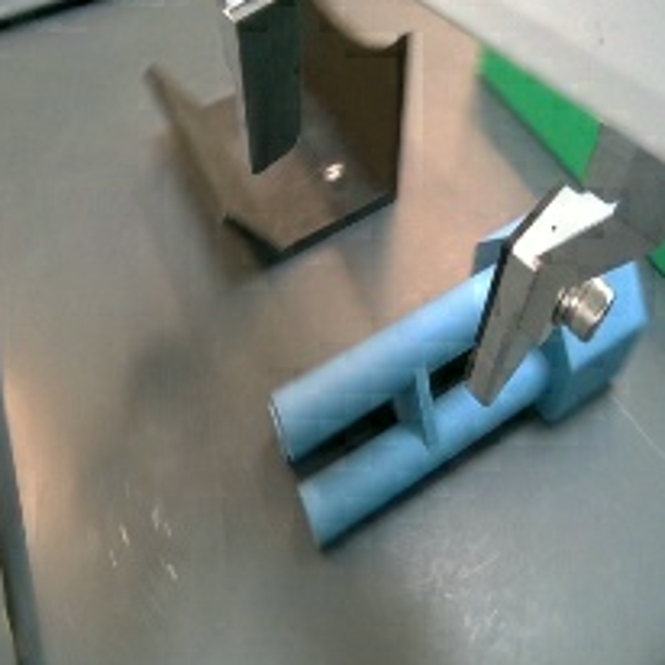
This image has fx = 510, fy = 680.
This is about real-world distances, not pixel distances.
What is the Euclidean distance between the point at 579,605 and the point at 75,79? Tell me briefly. -> Estimated: 15.7 inches.
What's nearer the camera in this picture, the point at 579,605 or the point at 75,79? Answer in a sentence. -> It looks like the point at 579,605 is nearer.
Along the viewing direction, how far away is the point at 424,227? Answer in a sentence. -> That's 11.3 inches.
Measure how far the point at 259,259 and the point at 537,392 are from each other. Answer in a sentence. -> I'd say 5.9 inches.
What is the direct line distance between the point at 424,227 and the point at 66,430? Answer in a sentence. -> It comes to 7.8 inches.
Depth estimate for the point at 295,124, please. Tell me briefly. -> Approximately 6.9 inches.
How far off is the point at 259,259 from whoever took this picture? Tell me briefly. -> 10.8 inches from the camera.
From this vantage point, how far off is the point at 537,392? Answer in a sentence. -> I'd say 8.2 inches.
